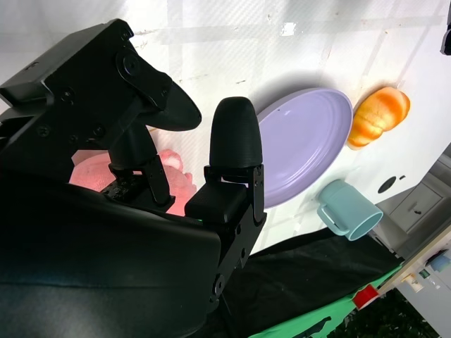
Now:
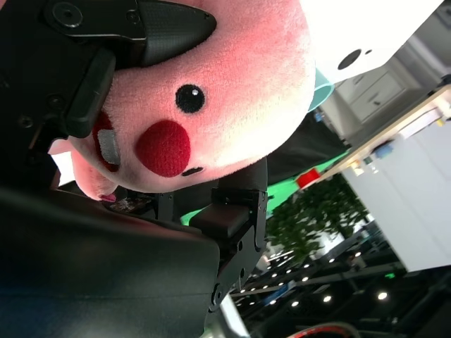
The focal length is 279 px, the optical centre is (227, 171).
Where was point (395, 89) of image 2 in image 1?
[433, 197]
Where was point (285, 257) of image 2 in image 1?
out of view
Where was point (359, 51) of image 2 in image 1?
[394, 177]
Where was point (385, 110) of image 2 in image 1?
[428, 219]
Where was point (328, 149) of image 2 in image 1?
[380, 264]
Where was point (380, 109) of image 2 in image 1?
[422, 218]
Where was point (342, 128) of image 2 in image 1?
[387, 239]
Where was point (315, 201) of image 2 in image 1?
[371, 324]
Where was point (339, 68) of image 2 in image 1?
[379, 192]
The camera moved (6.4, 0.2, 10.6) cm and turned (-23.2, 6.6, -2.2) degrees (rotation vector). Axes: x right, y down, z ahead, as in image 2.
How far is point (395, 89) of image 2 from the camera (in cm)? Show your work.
Same point in image 1: (433, 197)
Lens distortion: small
Without the rotation = (433, 197) rotated by (23.2, -6.6, 2.2) degrees = (395, 91)
Parallax in y = 91 - 89 = 2 px, too small to triangulate
Estimated depth ~ 192.5 cm
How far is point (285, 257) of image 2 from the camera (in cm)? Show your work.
Same point in image 1: out of view, so can't triangulate
Estimated depth ~ 486.0 cm
